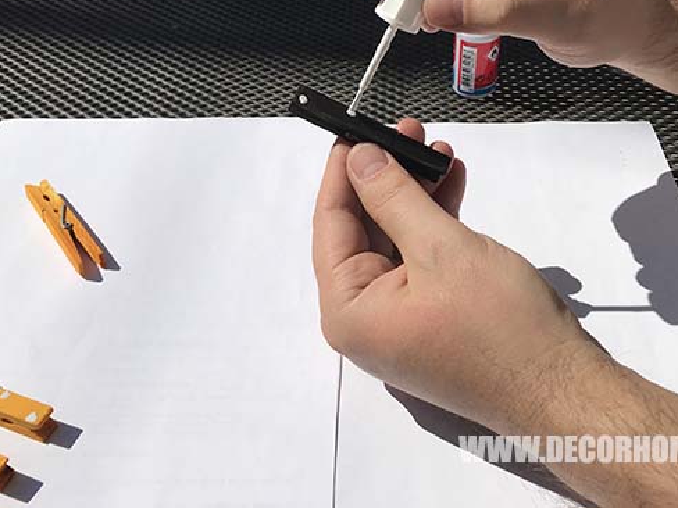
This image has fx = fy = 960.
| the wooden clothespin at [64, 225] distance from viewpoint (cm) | 54.6 |
